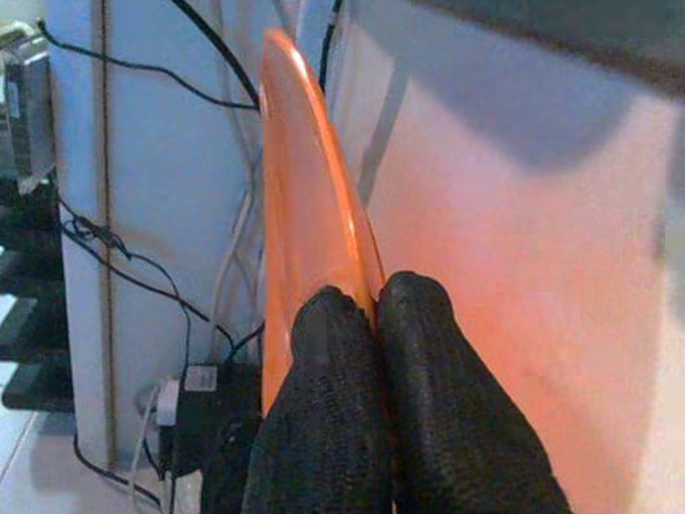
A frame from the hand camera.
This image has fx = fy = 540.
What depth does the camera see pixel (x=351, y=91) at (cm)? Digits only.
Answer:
39.3
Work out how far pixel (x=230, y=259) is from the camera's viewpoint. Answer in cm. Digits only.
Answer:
55.6
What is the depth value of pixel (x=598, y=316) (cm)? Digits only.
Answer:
12.1
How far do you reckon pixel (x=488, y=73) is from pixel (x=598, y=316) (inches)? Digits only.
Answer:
4.0
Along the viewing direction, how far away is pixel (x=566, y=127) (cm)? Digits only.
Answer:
14.0
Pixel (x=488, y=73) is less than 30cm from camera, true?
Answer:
yes
